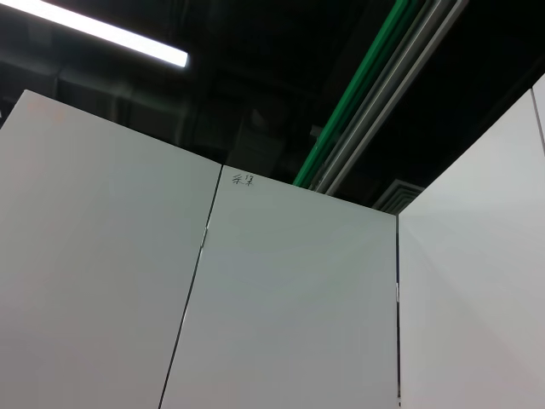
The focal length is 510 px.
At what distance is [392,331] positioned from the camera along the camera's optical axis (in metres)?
0.94

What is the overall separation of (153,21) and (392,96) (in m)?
0.96

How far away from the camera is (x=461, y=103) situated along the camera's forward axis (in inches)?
77.90

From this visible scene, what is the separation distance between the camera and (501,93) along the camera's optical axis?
191.3cm

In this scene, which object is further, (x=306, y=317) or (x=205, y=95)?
(x=205, y=95)

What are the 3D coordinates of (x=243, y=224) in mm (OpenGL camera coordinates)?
(-65, -35, -959)

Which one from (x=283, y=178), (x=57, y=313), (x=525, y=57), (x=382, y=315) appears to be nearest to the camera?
(x=57, y=313)

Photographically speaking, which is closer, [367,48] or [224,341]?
[224,341]

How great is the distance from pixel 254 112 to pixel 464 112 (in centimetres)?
88.8

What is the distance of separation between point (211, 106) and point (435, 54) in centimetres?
100.2

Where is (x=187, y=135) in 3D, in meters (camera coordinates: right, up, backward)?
(-0.443, 0.344, -2.529)

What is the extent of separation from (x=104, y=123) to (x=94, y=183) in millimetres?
129

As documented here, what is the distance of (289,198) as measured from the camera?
101.9 cm

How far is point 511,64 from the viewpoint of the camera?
1.80 metres

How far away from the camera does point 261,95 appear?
7.315 feet

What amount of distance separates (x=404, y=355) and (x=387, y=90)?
3.865 ft

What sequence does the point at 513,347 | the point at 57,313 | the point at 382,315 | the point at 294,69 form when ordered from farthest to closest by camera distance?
1. the point at 294,69
2. the point at 382,315
3. the point at 57,313
4. the point at 513,347

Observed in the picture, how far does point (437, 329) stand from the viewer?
33.32 inches

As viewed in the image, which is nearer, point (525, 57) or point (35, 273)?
point (35, 273)

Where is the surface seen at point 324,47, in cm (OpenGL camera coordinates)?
(17.5, 60.6, -197.8)

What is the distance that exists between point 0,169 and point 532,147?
82.1cm

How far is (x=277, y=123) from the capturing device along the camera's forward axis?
2348 mm

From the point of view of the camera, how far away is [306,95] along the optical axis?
7.162ft
